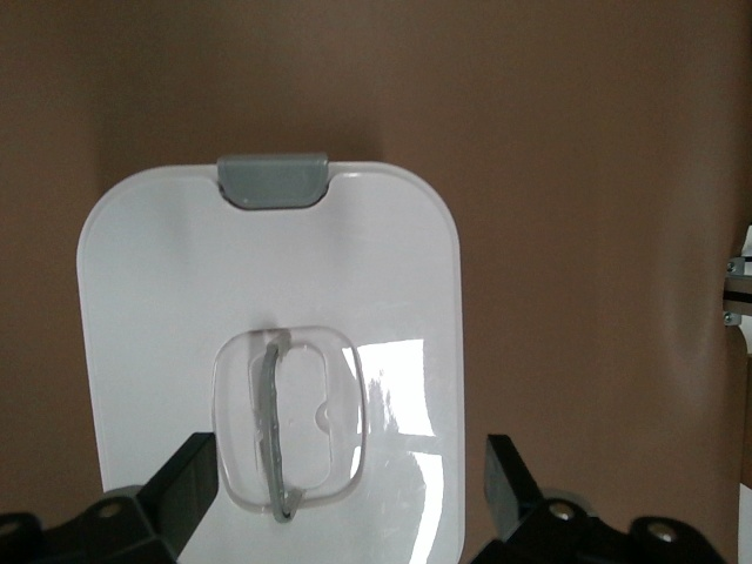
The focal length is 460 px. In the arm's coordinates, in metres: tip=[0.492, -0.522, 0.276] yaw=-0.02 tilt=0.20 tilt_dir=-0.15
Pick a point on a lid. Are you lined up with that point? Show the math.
Lid: pixel (296, 331)
Going straight down, the gripper lands at: (323, 360)
Offset right in the picture ≈ -0.016 m
Offset up in the picture ≈ 0.021 m
Picture right, in the arm's axes = (cos(yaw), sin(yaw)) = (cos(-0.02), sin(-0.02)) = (1.000, -0.020)
Picture up, in the arm's axes = (-sin(yaw), cos(yaw)) = (0.020, 1.000)
Move = offset right × picture right + offset up × picture up = -0.016 × (1.000, -0.020) + 0.021 × (0.020, 1.000) = (-0.016, 0.021) m
Goal = tip + move = (0.492, -0.522) + (-0.016, 0.021) = (0.476, -0.501) m
Distance to move = √((-0.016)² + 0.021²) = 0.026 m
Lined up (within 0.02 m)? 0.026 ≥ 0.02, so no
